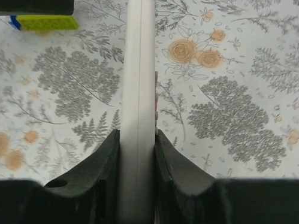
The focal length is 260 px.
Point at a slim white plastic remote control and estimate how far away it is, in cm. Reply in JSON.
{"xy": [140, 65], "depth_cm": 13.1}
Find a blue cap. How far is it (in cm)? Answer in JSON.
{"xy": [15, 21], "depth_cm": 43.1}
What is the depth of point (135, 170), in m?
0.112
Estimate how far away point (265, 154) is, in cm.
30.1
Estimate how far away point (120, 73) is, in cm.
37.8
